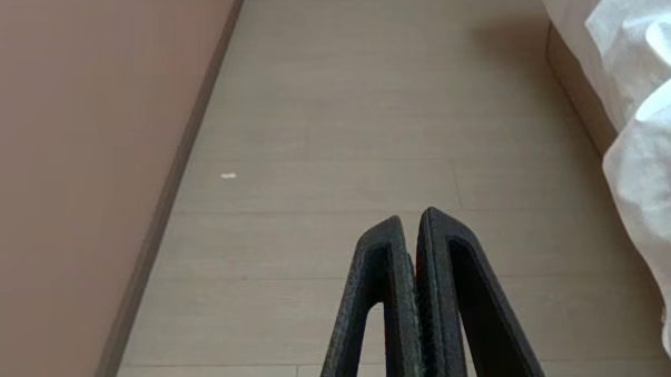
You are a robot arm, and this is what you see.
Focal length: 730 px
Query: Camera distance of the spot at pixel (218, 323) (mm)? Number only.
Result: 1117
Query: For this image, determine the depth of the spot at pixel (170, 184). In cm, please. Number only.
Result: 133.1
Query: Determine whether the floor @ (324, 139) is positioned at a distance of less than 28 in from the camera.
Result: No
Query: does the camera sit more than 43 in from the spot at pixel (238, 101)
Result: Yes
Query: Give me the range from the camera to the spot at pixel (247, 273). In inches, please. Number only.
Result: 47.1
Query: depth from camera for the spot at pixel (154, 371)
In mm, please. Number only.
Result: 1041
